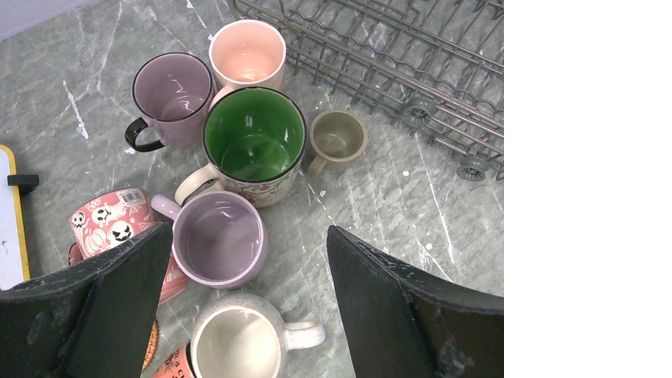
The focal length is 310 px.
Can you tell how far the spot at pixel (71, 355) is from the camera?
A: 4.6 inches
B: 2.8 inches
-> B
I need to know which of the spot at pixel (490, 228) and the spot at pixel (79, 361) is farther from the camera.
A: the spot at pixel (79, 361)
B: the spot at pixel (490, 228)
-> B
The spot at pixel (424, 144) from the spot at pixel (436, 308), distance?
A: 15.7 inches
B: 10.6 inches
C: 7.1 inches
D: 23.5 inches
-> A
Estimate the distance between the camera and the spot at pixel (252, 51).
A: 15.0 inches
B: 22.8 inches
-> A
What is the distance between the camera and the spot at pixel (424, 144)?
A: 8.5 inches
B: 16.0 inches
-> B
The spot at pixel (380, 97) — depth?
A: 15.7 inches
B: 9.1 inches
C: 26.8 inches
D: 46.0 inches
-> A
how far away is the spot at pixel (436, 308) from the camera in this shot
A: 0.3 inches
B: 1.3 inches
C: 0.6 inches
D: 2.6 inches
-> D
